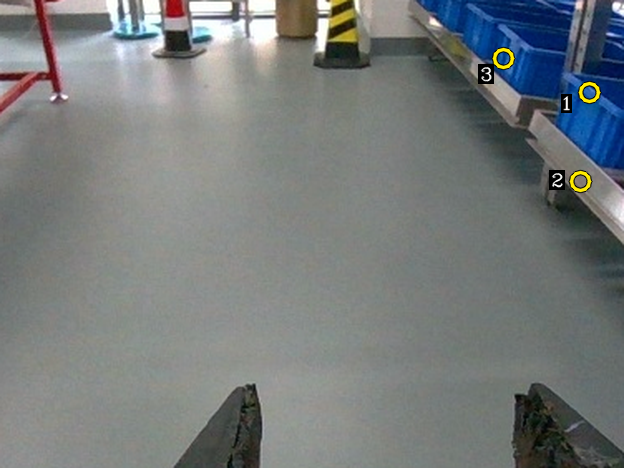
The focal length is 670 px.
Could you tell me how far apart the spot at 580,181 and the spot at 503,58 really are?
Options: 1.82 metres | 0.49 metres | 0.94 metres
0.94 metres
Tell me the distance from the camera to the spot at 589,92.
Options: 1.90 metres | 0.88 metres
1.90 metres
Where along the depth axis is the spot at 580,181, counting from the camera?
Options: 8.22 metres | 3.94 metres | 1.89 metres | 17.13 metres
1.89 metres
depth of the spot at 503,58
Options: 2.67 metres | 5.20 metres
2.67 metres
